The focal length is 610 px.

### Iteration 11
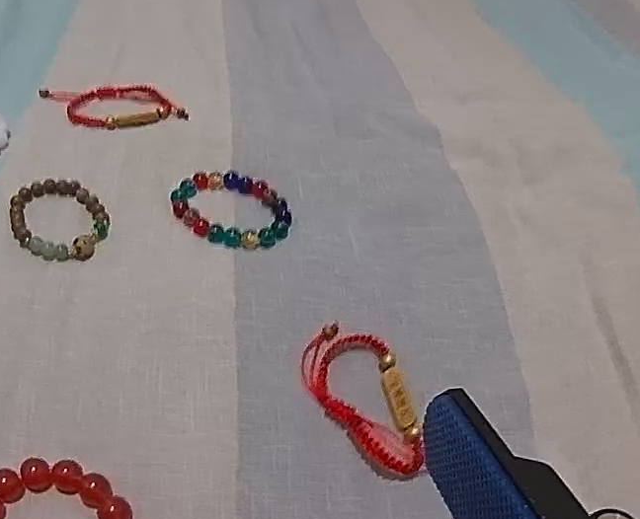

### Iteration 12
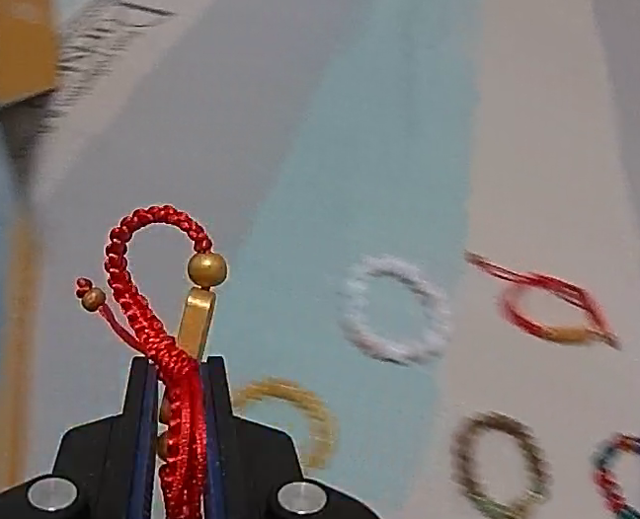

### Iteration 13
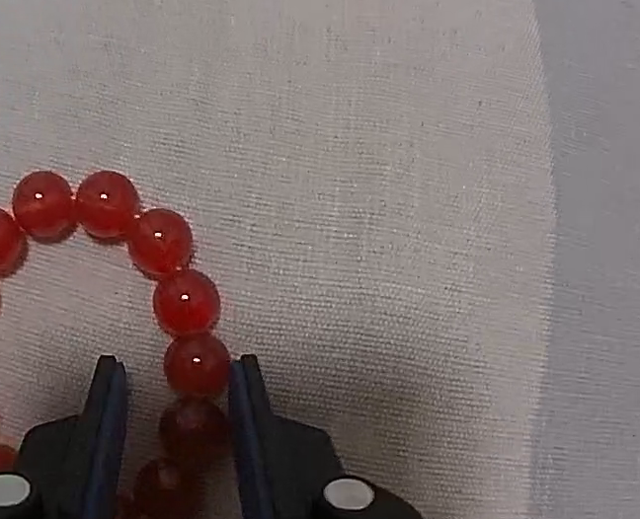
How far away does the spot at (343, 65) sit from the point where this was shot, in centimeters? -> Roughly 13.9 cm from the viewpoint.
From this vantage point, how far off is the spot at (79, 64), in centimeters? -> It's 13.0 cm away.
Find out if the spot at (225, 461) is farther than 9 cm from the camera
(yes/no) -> yes
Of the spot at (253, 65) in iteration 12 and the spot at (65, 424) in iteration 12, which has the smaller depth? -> Going with the spot at (65, 424) in iteration 12.
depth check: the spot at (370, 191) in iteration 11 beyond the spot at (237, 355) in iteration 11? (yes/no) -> yes
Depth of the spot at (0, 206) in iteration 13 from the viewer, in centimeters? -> 11.9 cm.
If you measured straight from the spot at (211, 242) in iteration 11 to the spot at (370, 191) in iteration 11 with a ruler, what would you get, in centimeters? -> Straight line: 10.7 cm.
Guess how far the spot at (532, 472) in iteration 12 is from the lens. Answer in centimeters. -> Depth: 32.3 cm.
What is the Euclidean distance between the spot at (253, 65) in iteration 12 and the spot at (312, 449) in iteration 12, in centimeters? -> Straight line: 35.3 cm.
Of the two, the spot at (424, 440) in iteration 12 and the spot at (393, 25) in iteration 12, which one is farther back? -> The spot at (393, 25) in iteration 12, it's more distant.
